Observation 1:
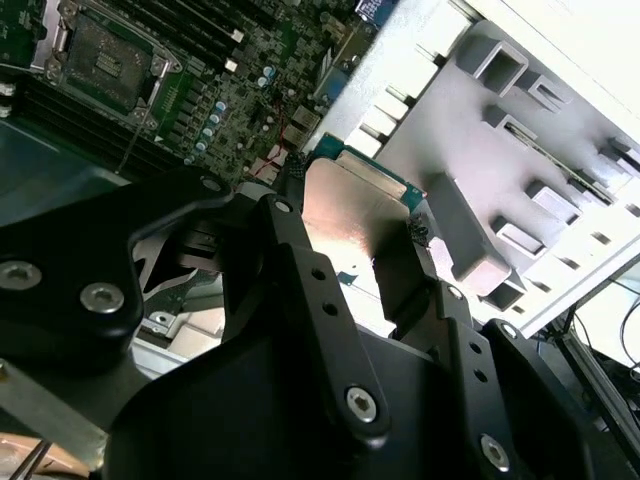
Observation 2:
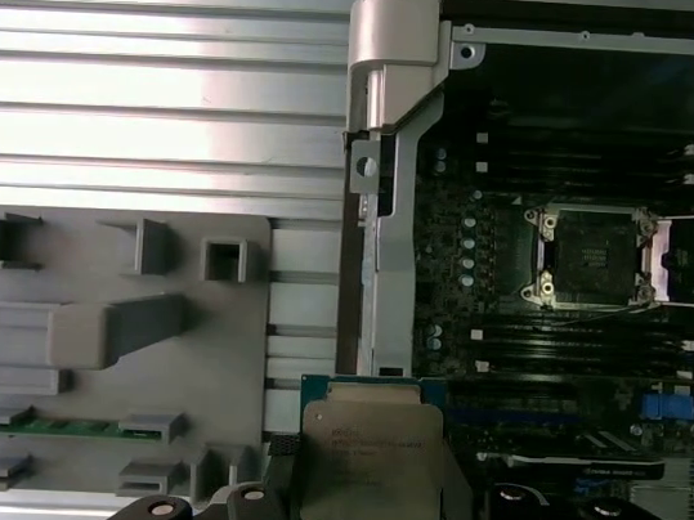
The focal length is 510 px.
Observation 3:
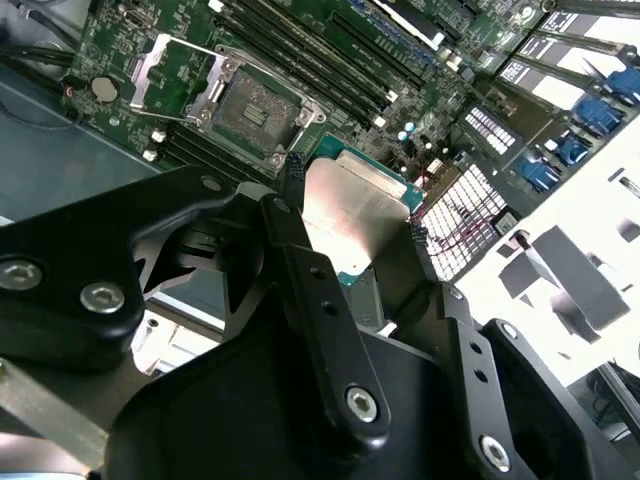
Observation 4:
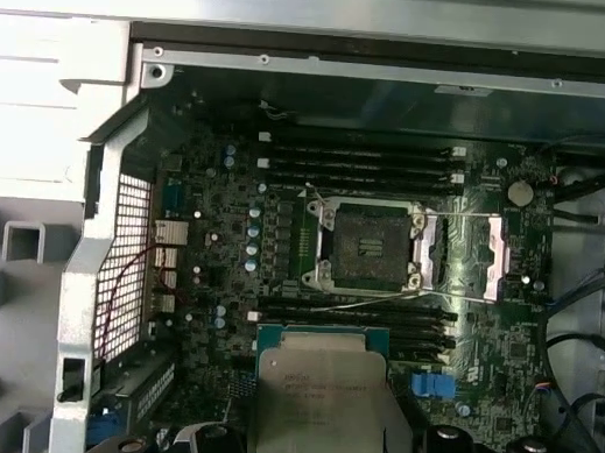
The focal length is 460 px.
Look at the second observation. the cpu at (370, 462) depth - 153 mm
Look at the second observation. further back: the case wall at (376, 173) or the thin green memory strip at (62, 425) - The thin green memory strip
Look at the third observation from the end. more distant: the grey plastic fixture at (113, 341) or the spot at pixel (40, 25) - The spot at pixel (40, 25)
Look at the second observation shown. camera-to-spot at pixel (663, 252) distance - 354 mm
